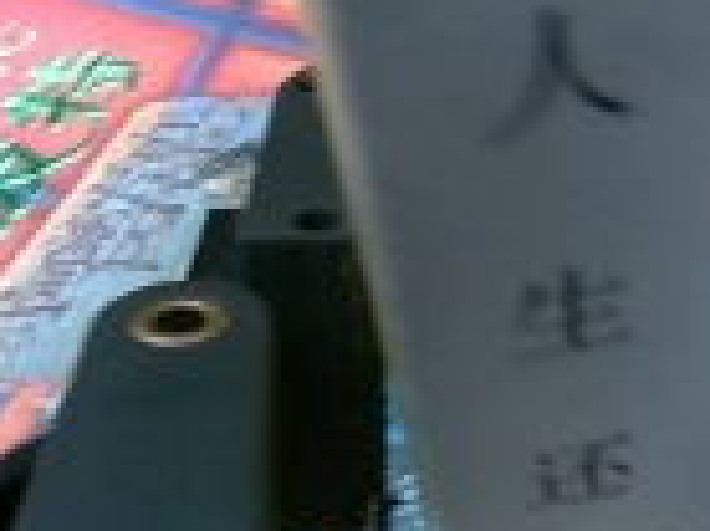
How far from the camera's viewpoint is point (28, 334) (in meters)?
0.19

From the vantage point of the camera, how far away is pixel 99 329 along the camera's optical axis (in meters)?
0.08

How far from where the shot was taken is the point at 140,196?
8.23 inches

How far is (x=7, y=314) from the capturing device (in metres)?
0.19

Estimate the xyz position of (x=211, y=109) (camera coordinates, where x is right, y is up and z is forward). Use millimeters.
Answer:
(-29, 32, 225)

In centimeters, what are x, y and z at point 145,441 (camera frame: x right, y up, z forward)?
(-1.2, -1.0, 6.6)

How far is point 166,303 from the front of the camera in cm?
7.9

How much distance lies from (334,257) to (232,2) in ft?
0.58

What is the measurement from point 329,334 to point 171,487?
25 mm

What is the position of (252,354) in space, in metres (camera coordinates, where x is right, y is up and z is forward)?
(-0.007, -0.006, 0.073)

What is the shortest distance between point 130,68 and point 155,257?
0.178 ft

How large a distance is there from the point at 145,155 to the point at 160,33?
0.04m

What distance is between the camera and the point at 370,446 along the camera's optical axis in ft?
0.29

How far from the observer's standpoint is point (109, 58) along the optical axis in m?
0.24

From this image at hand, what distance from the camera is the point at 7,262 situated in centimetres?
20.1

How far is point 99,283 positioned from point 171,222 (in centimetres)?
1.8

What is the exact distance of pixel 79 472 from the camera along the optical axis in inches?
2.52
